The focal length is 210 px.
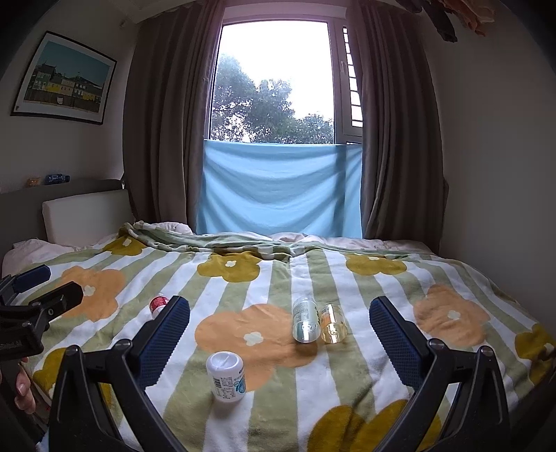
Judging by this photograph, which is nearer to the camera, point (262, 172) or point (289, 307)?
point (289, 307)

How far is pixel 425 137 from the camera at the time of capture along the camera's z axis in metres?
0.962

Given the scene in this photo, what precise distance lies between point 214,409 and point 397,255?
0.914m

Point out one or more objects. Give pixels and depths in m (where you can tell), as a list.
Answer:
- red-and-white cup (159, 304)
- clear green-printed cup (305, 320)
- clear amber cup (333, 323)
- headboard cushion (83, 216)
- blue cloth (278, 188): 1.310 m
- blue label (241, 386): 0.264 m

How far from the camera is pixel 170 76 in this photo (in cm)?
103.8

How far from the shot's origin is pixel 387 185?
1061 mm

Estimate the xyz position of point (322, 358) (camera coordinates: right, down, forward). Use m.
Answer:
(0.089, 0.244, 0.373)

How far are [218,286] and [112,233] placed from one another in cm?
81.6

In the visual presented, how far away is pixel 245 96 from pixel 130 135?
0.865 meters

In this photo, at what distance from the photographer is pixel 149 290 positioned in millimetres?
575

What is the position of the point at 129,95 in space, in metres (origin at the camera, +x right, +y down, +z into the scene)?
(-1.144, -1.084, 1.063)

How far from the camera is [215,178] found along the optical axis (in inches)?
50.74

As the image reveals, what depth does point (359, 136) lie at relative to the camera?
4.017 ft

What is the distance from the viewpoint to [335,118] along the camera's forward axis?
1.235 meters

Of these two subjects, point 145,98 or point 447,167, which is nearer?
point 447,167

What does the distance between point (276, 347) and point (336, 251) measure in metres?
0.576

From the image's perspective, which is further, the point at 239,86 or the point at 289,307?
the point at 239,86

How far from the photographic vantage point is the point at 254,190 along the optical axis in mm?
1311
